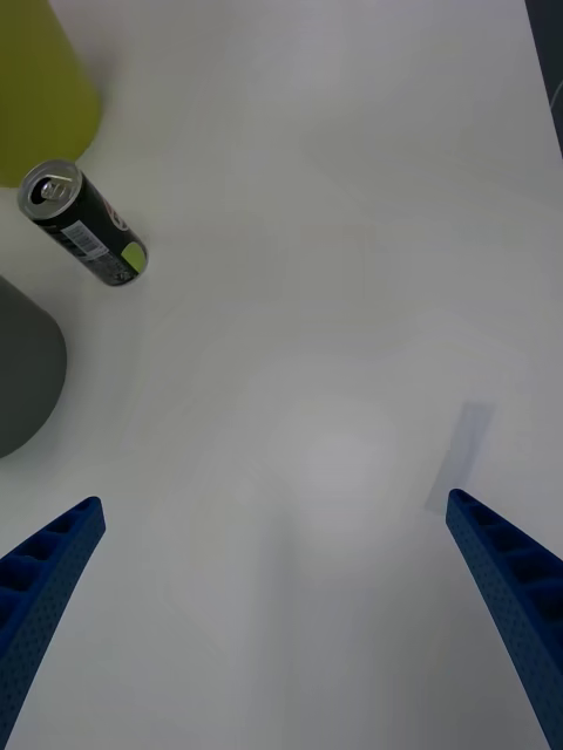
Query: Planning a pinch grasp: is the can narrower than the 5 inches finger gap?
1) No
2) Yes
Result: 2) Yes
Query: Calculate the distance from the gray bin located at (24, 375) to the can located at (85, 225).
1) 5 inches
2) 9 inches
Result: 1) 5 inches
